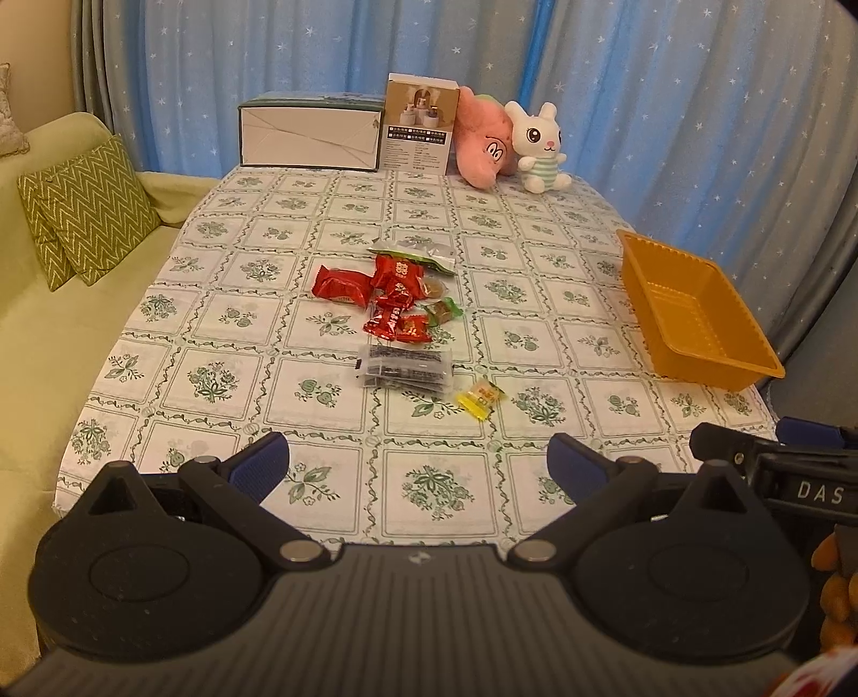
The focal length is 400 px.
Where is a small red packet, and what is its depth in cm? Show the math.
Position in the image: (335, 284)
Endpoints: (315, 280), (371, 292)
Span in pixels = √((371 - 315)² + (292 - 280)²) = 57 px
True span ≈ 6.2 cm
Distance = focal length × true span / span in pixels = 400 × 6.2 / 57 = 43.5 cm
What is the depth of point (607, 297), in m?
0.52
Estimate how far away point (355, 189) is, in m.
0.64
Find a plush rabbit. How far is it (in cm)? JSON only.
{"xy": [534, 134], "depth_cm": 66.9}
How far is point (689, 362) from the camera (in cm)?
37.1
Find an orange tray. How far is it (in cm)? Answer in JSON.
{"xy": [701, 335], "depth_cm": 48.9}
